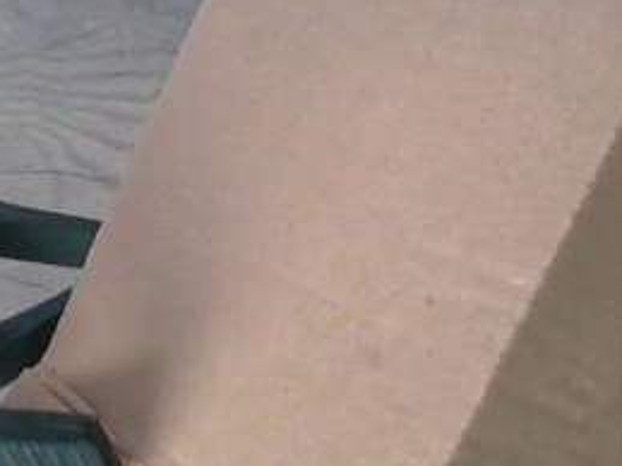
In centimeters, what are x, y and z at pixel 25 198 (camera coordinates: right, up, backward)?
(-15.5, 1.9, -49.6)

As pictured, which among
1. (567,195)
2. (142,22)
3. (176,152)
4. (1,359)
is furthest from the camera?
(142,22)

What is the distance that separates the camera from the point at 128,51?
37.3 centimetres

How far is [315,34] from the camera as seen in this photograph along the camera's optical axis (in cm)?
17.0

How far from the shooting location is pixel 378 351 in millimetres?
135

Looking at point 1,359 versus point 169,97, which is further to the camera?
point 1,359

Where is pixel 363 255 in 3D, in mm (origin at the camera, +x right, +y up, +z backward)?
(8, -4, -143)

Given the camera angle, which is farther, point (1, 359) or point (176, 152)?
point (1, 359)

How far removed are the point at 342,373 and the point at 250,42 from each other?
75 mm

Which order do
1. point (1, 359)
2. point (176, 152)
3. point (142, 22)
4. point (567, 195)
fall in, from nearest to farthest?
point (567, 195) → point (176, 152) → point (1, 359) → point (142, 22)

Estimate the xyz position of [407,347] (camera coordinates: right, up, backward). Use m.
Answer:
(0.013, -0.016, -0.132)

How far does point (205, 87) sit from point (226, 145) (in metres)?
0.018

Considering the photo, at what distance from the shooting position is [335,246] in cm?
14.8

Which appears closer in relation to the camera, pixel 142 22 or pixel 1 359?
pixel 1 359

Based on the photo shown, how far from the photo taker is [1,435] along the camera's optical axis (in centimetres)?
14.7

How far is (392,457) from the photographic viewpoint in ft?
0.414

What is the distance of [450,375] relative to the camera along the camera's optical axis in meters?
0.125

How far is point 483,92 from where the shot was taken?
0.455 ft

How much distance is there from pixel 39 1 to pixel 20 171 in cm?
10.3

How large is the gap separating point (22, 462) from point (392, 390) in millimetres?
63

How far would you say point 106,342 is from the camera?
0.181 m

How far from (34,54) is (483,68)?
348mm
